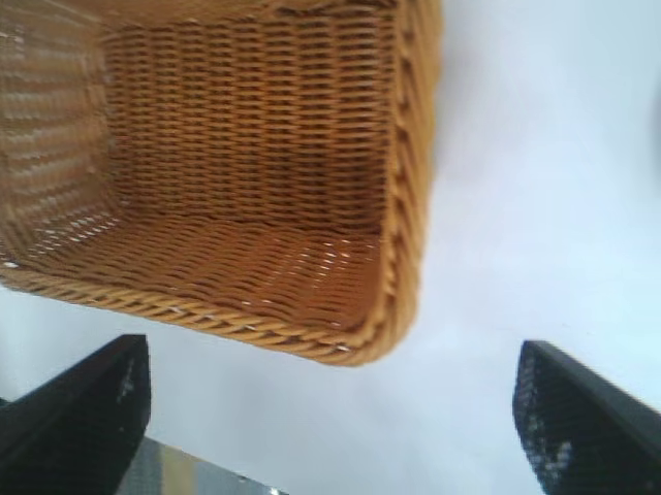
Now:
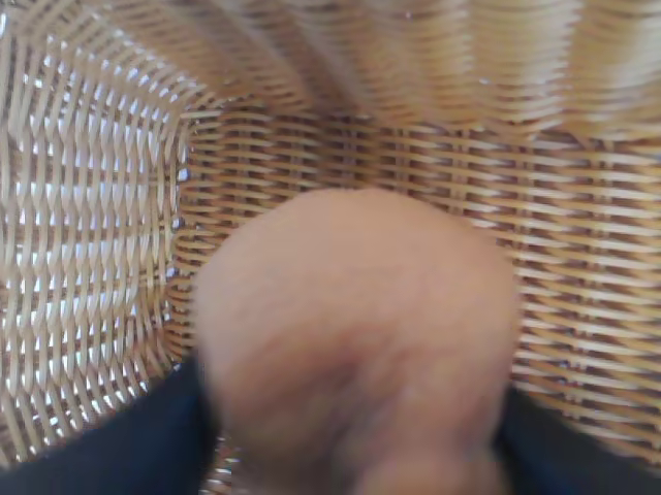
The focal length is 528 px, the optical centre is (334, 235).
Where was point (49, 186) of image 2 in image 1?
[20, 95]
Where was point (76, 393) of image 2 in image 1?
[66, 220]
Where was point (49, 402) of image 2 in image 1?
[46, 222]
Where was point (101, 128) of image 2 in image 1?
[46, 56]
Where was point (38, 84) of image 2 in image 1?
out of view
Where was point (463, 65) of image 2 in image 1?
out of view
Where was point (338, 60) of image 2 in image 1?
out of view
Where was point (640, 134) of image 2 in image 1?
[331, 2]
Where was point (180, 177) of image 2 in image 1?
[103, 81]
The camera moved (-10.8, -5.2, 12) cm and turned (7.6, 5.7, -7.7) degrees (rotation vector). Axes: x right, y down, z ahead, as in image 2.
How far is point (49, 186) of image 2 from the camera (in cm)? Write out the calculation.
Match in image 1: (20, 95)
Lens distortion: small
Without the rotation = (20, 95) rotated by (-7.6, -5.7, 7.7) degrees = (-26, 116)
Disparity in x = -26 − 49 = -75 px
Pixels from centre = -26 − 334 = -360 px
Depth = (focal length × move right − pixels from centre × move ahead) ÷ disparity = (528 × (-10.8) − (-360) × 12) ÷ (-75) = (-5702.4 − (-4320)) ÷ (-75) = -1382.4 ÷ (-75) = 18.4 cm
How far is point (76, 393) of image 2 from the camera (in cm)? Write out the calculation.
Match in image 1: (66, 220)
Lens distortion: small
Without the rotation = (66, 220) rotated by (-7.6, -5.7, 7.7) degrees = (-4, 250)
Disparity in y = 250 − 393 = -143 px
Pixels from centre = 250 − 235 = 15 px
Depth = (focal length × move down − pixels from centre × move ahead) ÷ disparity = (528 × (-5.2) − 15 × 12) ÷ (-143) = (-2745.6 − 180) ÷ (-143) = -2925.6 ÷ (-143) = 20.5 cm
